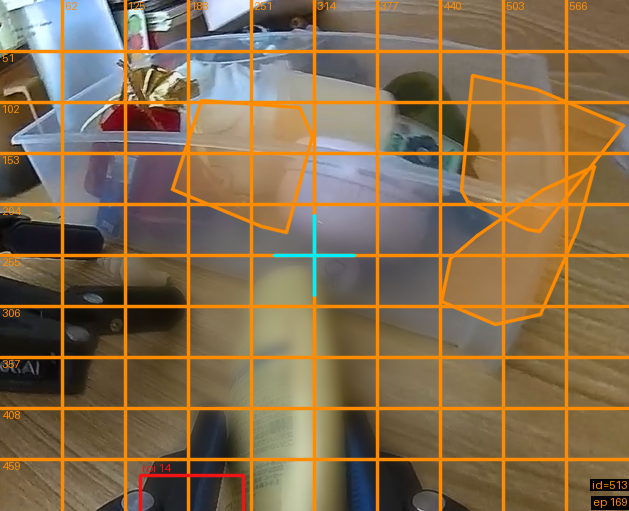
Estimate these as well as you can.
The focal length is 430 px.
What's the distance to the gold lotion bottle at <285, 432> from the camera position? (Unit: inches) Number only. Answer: 3.8
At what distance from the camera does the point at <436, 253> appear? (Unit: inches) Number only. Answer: 5.1
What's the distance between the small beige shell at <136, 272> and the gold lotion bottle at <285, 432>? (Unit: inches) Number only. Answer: 4.9
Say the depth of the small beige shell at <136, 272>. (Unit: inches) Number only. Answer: 7.4
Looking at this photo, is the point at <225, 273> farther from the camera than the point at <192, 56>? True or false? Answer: False.
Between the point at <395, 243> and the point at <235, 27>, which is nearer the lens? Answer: point at <395, 243>
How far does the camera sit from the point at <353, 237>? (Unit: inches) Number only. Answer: 5.6
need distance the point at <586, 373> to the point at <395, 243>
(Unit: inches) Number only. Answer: 3.9
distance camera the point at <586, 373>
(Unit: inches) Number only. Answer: 5.7
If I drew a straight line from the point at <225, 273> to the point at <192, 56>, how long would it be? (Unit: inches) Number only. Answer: 7.8
